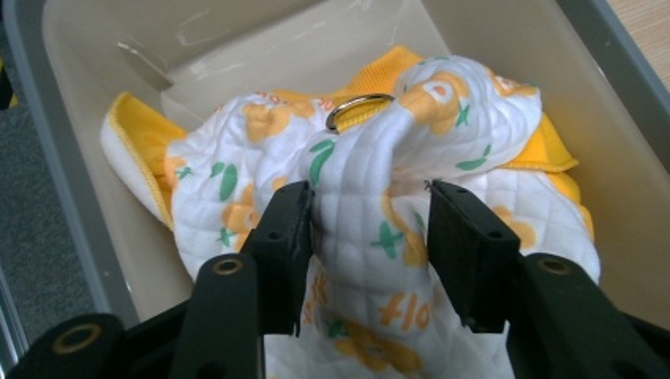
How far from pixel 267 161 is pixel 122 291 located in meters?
0.07

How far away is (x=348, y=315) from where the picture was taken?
8.8 centimetres

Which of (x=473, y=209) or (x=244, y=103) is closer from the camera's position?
(x=473, y=209)

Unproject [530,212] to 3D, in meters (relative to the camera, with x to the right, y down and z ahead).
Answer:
(0.070, 0.008, 0.123)

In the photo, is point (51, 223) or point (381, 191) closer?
point (381, 191)

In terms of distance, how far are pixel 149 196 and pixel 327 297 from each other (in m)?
0.09

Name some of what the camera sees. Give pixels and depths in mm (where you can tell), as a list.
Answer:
- metal ring [356, 111]
- cloth [372, 166]: 79 mm
- bin [71, 158]: 120 mm

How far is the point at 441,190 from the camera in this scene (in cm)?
8.8

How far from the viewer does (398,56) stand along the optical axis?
158 mm

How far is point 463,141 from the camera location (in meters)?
0.11

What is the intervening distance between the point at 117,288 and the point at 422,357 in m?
0.10

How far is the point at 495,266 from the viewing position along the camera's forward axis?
69mm

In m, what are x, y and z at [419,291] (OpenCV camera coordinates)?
(0.020, 0.024, 0.080)

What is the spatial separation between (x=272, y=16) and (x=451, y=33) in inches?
4.27

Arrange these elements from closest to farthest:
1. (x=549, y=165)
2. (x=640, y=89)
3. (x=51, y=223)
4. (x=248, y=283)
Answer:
1. (x=248, y=283)
2. (x=640, y=89)
3. (x=549, y=165)
4. (x=51, y=223)

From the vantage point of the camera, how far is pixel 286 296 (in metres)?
0.07

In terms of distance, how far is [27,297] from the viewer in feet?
2.63

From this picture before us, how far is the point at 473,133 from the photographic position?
0.355 ft
